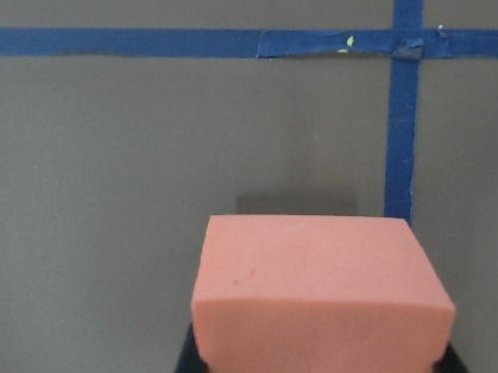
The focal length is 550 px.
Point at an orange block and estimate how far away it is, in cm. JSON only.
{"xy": [323, 314], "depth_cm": 12.4}
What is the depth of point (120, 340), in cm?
20.3
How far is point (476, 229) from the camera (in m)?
0.191
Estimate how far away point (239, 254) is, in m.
0.146
